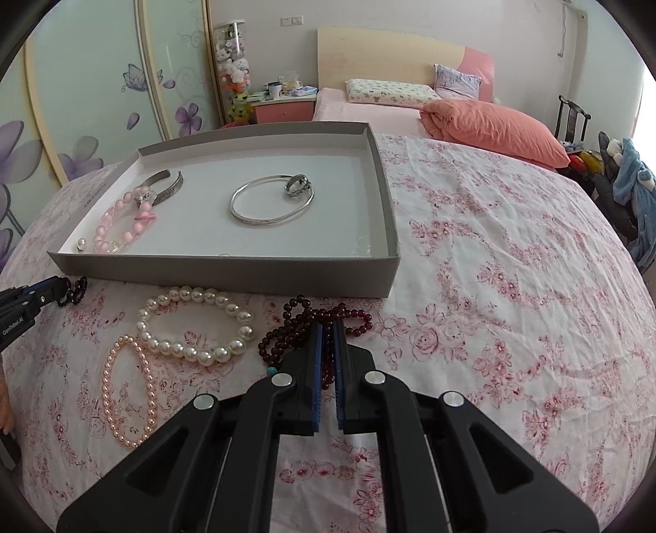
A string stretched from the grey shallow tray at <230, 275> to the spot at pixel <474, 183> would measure 260 millimetres.
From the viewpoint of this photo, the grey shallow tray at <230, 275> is 132 millimetres away.
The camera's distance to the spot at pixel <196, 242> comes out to 179 millimetres.
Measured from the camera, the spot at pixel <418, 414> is 61 millimetres away.
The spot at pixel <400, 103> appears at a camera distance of 1364 millimetres.
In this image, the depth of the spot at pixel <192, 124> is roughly 1447 millimetres.
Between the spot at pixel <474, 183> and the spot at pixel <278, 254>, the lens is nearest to the spot at pixel <278, 254>.
